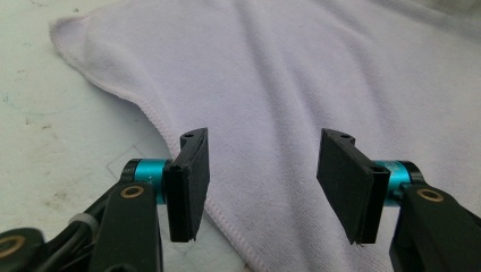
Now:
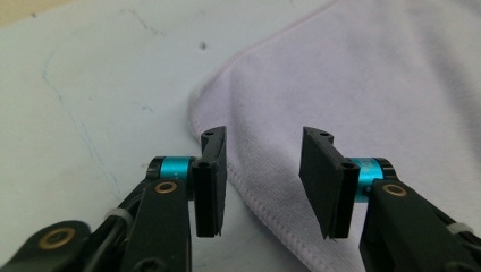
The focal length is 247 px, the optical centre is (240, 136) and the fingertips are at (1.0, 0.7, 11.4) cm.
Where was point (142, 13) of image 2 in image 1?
out of view
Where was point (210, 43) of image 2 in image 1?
[82, 9]
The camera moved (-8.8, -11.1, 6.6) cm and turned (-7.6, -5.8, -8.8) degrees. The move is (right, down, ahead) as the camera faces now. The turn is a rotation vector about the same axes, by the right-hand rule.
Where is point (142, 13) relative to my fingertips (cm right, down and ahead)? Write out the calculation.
Same point in image 1: out of view, so can't triangulate
Depth by eye ~ 17.9 cm
Right of the camera = (x - centre x) * depth / focal length = (142 - 240) * 17.9 / 247 = -7.1 cm
Down from the camera = (y - centre y) * depth / focal length = (13 - 136) * 17.9 / 247 = -8.9 cm
From the fingertips = (right, down, depth) - fingertips = (-7.1, -8.9, 17.9) - (1.0, 0.7, 11.4) = (-8.1, -9.6, 6.5) cm
Would the fingertips close on that exact spot? no
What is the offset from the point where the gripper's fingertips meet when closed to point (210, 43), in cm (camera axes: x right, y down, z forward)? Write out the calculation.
Same point in image 1: (82, 9)
Lens distortion: small
With the camera's turn undone = (82, 9) rotated by (7.6, 5.8, 8.8) degrees = (127, -49)
Parallax in y = -49 - 43 = -92 px
Pixels from centre = -49 - 136 = -185 px
Depth = (focal length * move down - pixels from centre * move ahead) / parallax = (247 * (-11.1) - (-185) * 6.6) / (-92) = (-2741.7 - (-1221)) / (-92) = -1520.7 / (-92) = 16.5 cm
Right of the camera = (x - centre x) * depth / focal length = (210 - 240) * 16.5 / 247 = -2.0 cm
Down from the camera = (y - centre y) * depth / focal length = (43 - 136) * 16.5 / 247 = -6.2 cm
From the fingertips = (right, down, depth) - fingertips = (-2.0, -6.2, 16.5) - (1.0, 0.7, 11.4) = (-3.0, -6.9, 5.1) cm
Would the fingertips close on that exact spot? no
